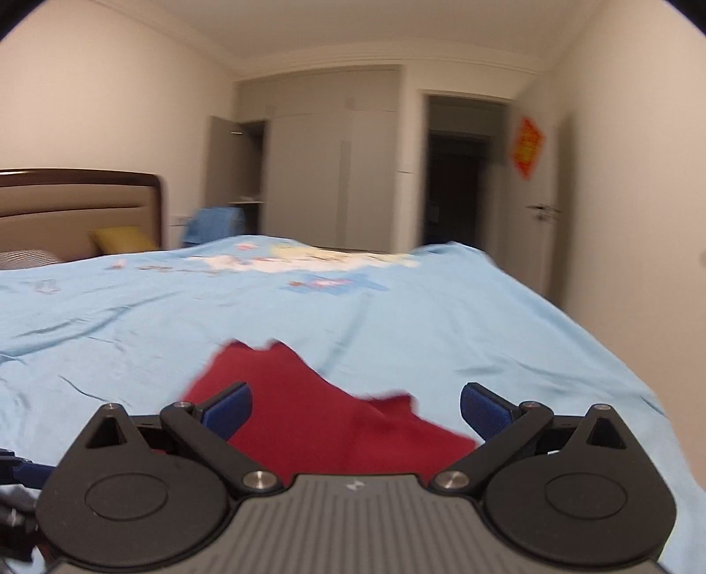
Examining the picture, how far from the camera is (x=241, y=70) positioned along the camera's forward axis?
2.757m

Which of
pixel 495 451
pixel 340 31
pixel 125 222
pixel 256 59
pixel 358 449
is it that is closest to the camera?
pixel 495 451

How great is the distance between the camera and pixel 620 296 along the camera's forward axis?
1465 millimetres

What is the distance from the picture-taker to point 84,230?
1403 millimetres

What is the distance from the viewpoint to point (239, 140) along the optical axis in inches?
122.04

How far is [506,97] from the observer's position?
93.81 inches

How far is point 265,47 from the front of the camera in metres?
2.503

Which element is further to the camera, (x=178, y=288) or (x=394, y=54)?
(x=394, y=54)

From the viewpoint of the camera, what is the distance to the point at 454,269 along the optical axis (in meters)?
1.005

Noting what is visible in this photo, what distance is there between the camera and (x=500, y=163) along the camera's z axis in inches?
141.03

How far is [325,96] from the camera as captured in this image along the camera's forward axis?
2701mm

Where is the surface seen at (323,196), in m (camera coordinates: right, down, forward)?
(-0.318, -1.007, 2.908)

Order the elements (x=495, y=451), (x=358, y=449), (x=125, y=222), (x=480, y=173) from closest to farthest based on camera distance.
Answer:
1. (x=495, y=451)
2. (x=358, y=449)
3. (x=125, y=222)
4. (x=480, y=173)

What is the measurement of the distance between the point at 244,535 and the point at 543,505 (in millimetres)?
55

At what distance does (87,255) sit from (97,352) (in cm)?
165.8

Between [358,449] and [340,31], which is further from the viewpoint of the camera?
[340,31]

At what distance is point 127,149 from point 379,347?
2547 mm

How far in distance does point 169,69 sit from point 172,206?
4.206ft

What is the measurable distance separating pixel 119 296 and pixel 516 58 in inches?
138.97

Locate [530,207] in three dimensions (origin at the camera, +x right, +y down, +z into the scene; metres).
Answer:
(1.291, -0.727, 2.127)

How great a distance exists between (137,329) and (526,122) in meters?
2.783

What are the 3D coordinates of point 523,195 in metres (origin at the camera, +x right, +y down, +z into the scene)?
(1.316, -0.872, 2.265)

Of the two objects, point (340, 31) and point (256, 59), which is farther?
point (256, 59)
